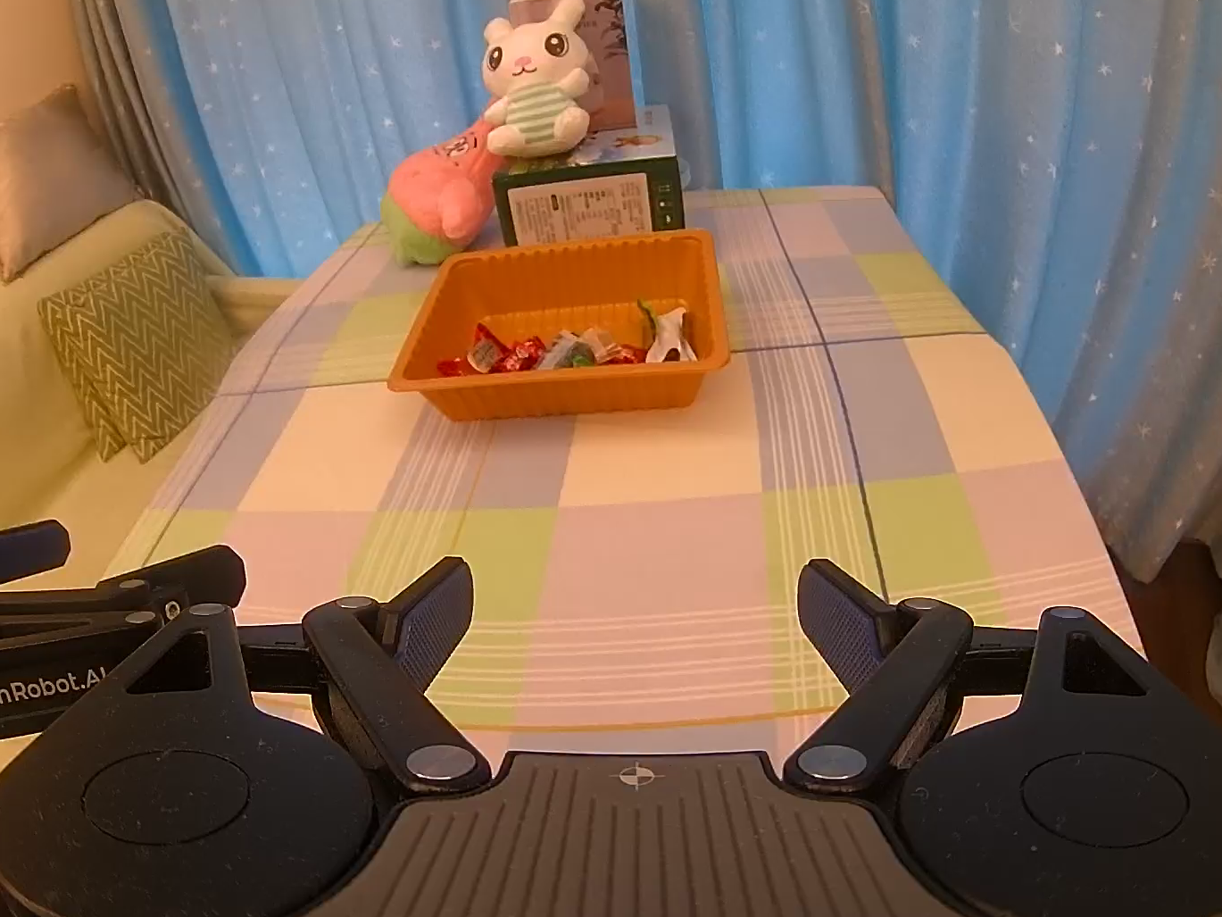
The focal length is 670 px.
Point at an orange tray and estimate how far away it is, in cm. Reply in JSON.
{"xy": [562, 395], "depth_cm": 53.4}
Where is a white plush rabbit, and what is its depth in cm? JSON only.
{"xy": [536, 92], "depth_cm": 66.6}
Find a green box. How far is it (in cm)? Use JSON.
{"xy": [594, 204], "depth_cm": 70.2}
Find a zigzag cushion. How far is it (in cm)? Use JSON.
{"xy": [138, 342], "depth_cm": 109.9}
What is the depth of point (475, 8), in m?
0.941
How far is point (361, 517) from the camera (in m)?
0.492
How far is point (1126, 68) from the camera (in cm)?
66.6
